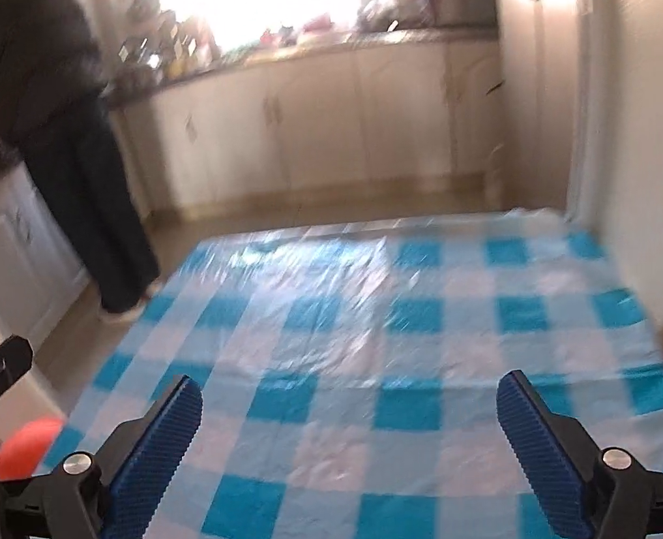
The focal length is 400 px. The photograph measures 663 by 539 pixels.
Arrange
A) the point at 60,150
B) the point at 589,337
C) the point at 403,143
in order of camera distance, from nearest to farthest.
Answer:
the point at 589,337 → the point at 60,150 → the point at 403,143

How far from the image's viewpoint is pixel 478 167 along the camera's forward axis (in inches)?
70.46

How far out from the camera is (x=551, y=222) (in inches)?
19.07

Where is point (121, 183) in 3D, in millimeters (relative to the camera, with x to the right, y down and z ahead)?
(-793, -322, 1340)

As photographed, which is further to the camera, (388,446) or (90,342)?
(90,342)

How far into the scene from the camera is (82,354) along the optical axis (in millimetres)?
1350

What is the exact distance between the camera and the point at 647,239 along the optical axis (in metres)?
0.331

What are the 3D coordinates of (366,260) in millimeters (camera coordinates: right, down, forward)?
(44, -12, 507)

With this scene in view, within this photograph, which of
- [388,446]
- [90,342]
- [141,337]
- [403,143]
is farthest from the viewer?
[403,143]

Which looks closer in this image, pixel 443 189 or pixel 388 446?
pixel 388 446

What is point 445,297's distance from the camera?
0.422 meters

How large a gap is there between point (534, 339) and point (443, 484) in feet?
0.566

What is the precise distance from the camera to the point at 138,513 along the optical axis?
7.0 centimetres

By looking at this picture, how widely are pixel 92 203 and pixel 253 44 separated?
1.392m

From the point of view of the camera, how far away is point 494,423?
281 mm

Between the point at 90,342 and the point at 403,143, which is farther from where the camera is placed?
the point at 403,143

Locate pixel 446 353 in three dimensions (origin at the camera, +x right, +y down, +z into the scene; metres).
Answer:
(0.106, 0.078, 0.355)

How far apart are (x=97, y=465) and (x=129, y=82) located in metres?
2.170

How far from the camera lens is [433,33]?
1.474 metres

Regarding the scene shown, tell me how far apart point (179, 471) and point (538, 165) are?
1099mm

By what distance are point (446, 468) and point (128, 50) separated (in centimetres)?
250.2

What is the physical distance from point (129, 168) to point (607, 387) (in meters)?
2.217

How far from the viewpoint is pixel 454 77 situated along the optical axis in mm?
1559
